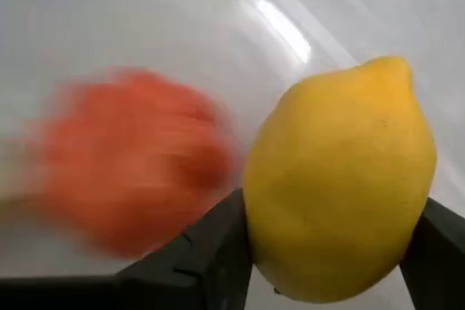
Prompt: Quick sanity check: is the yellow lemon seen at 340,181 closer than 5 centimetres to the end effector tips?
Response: Yes.

